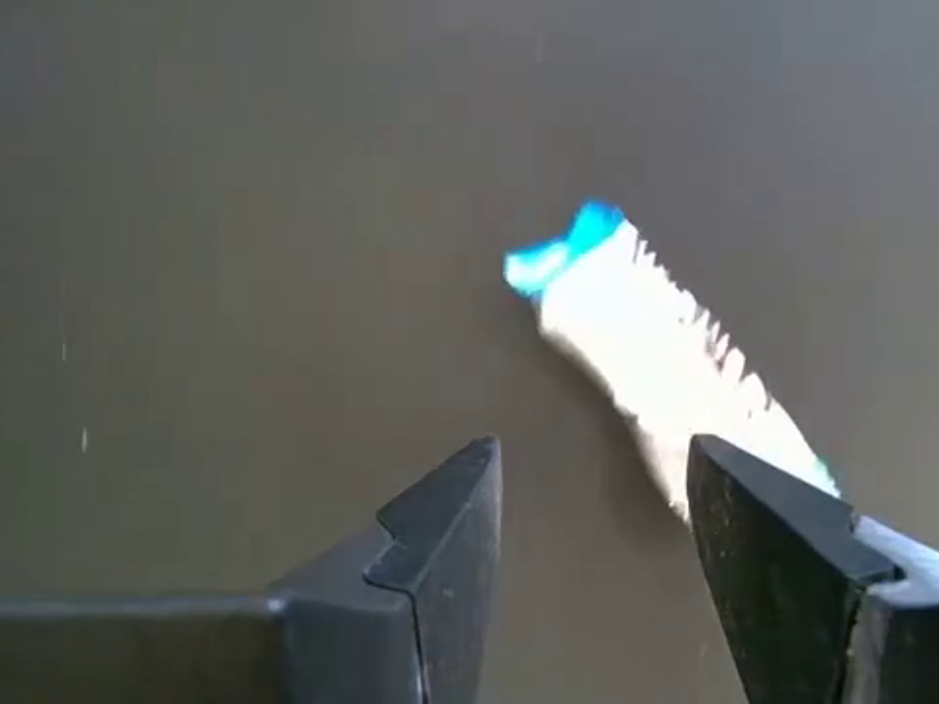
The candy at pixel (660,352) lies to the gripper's right.
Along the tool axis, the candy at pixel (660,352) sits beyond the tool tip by 1.5 inches.
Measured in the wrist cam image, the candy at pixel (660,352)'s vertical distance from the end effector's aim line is 0.2 inches up.
